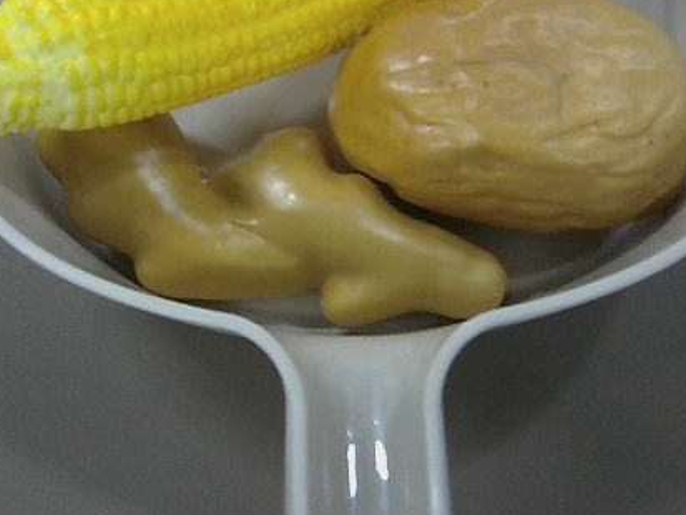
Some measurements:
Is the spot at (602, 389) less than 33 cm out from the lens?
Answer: Yes.
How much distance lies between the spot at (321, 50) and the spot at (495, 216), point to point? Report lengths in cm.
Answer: 6.2 cm.
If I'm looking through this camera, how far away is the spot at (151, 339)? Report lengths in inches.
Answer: 8.6 in.
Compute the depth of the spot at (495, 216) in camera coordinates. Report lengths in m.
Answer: 0.195 m.
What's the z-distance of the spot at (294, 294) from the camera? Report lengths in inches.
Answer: 8.4 in.
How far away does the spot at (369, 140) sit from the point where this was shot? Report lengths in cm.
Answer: 19.2 cm.
